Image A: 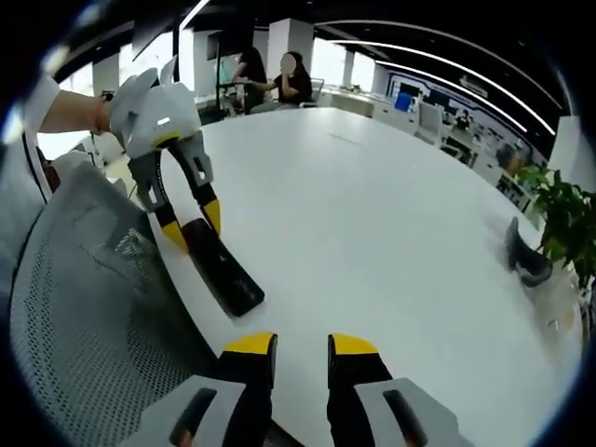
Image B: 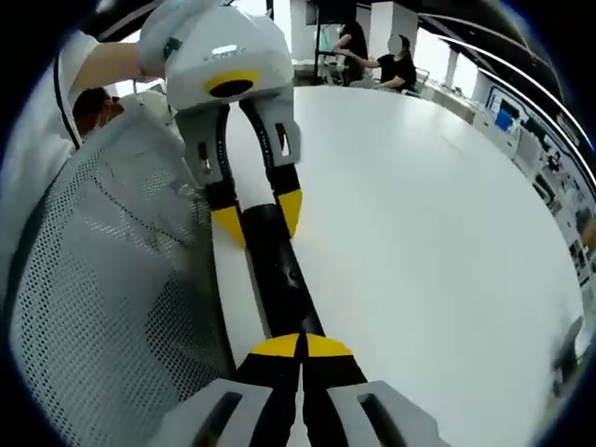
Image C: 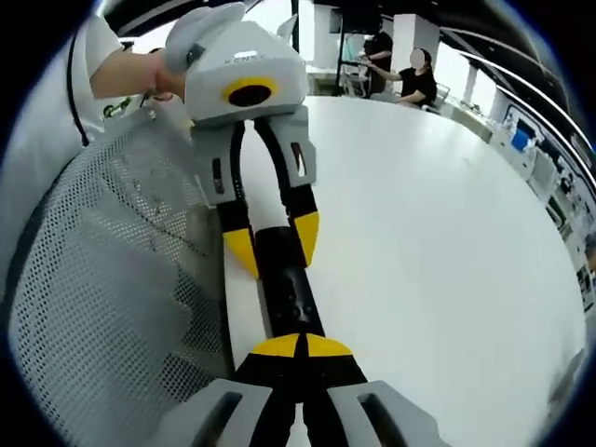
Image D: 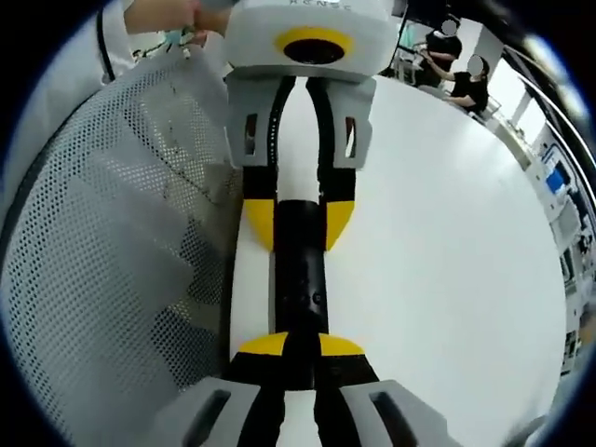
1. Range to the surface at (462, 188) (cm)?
~22.9 cm
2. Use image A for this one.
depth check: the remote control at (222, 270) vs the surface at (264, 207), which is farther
the surface at (264, 207)
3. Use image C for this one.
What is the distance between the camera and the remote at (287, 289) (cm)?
~15.7 cm
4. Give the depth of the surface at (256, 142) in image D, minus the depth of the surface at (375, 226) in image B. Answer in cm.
-8.9 cm
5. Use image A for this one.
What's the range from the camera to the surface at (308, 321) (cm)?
~17.5 cm
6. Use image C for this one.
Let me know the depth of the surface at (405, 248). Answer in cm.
~19.3 cm
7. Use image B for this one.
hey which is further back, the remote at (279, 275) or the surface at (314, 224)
the surface at (314, 224)
